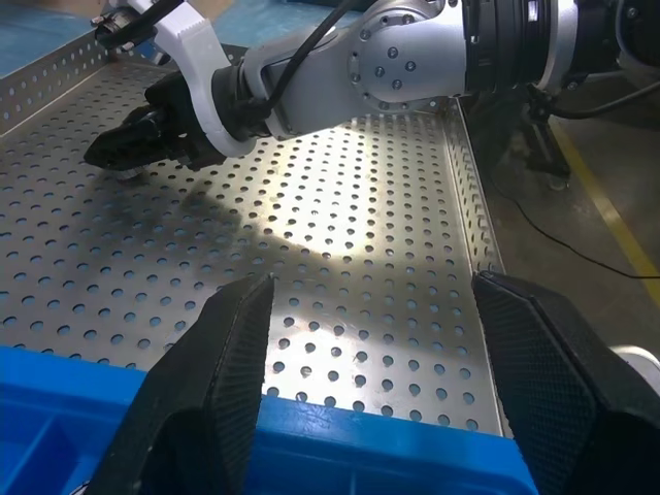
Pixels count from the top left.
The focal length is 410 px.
**Question:** I'm wondering how far point (632,45) is from point (248,291). Use cm. Reply in plain English.
**Answer:** Best guess: 22.8 cm.

**Question:** In this picture, how far from the camera is point (203,477)? Use cm. Reply in plain English.
**Answer:** Approximately 6.4 cm.

**Question:** Q: distance between point (580,345) and point (203,477)? Use cm. Reply in plain English.
**Answer:** approx 6.6 cm

**Question:** For point (632,45) and point (262,129), whose distance to the camera is larger? Reply in plain English.
**Answer:** Point (262,129) lies farther out.

**Question:** What is the depth value of point (580,345)? Use cm. Reply in plain English.
**Answer:** Point (580,345) sits about 6.7 cm away.

**Question:** Please determine how far apart point (262,129) and point (473,358) are. Use cm. Reply in plain English.
**Answer:** Close to 19.6 cm.

